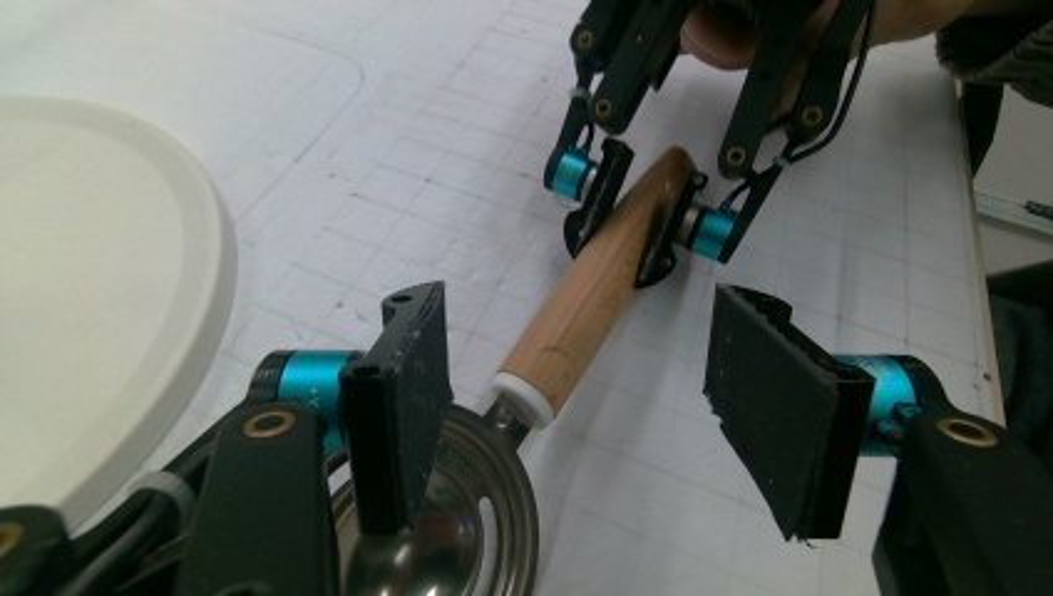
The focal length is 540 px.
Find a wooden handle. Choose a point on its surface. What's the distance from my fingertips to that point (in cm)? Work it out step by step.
Where the fingertips would meet: at (572, 333), depth ≈ 11.4 cm
Wooden handle: at (555, 353), depth ≈ 14.6 cm
Ahead = object depth - fingertip depth = 14.6 - 11.4 = 3.2 cm
Right of the fingertips ≈ -0.2 cm
Down from the fingertips ≈ 0.8 cm
Total distance = √(ahead² + right² + down²) = √(3.2² + (-0.2)² + 0.8²) = 3.3 cm
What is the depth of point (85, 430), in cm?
14.8
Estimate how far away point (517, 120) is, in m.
0.247
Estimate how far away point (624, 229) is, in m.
0.175
